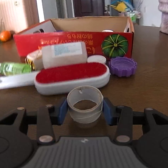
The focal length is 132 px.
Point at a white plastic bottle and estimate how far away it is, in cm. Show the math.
Position in the image: (63, 54)
Opposite edges: (42, 58), (86, 51)
Span in pixels = sqrt((86 - 42)^2 + (58 - 51)^2) = 45 px
Physical span: about 8.4 cm
Depth = focal length * physical span / span in pixels = 132 * 8.4 / 45 = 24.6 cm
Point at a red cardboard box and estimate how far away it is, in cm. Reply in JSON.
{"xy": [92, 45], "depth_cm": 28.8}
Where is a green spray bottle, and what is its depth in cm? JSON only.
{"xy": [14, 68], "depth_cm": 25.2}
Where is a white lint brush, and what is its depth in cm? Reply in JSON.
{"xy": [72, 78], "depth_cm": 20.5}
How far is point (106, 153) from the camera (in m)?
0.046
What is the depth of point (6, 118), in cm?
7.2
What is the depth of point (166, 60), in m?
0.280
